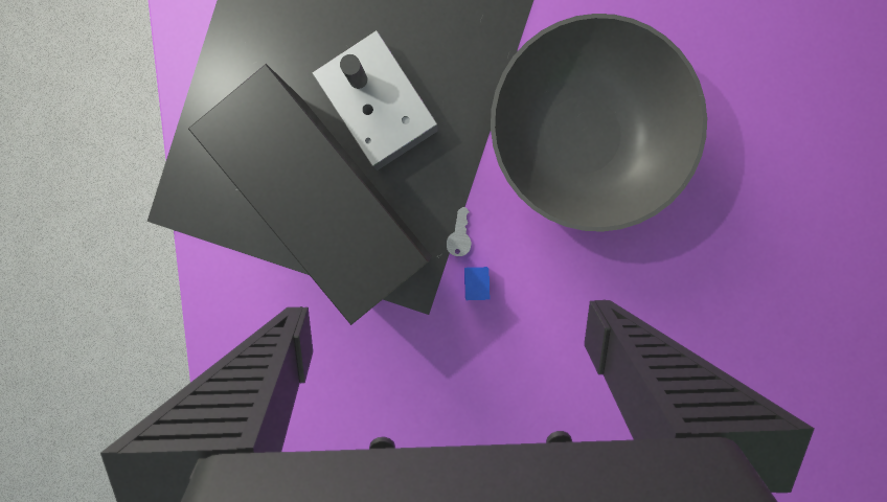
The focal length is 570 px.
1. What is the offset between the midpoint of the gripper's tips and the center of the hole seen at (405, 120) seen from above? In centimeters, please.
~11.1 cm.
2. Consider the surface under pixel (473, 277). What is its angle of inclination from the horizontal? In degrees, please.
~0°.
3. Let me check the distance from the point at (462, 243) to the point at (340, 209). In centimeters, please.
~11.6 cm.
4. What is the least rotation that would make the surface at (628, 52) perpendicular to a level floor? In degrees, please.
~33°.
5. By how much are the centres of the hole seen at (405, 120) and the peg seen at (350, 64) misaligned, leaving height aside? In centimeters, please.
~4.3 cm.
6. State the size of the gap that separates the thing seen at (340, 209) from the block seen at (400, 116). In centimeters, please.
~0.9 cm.
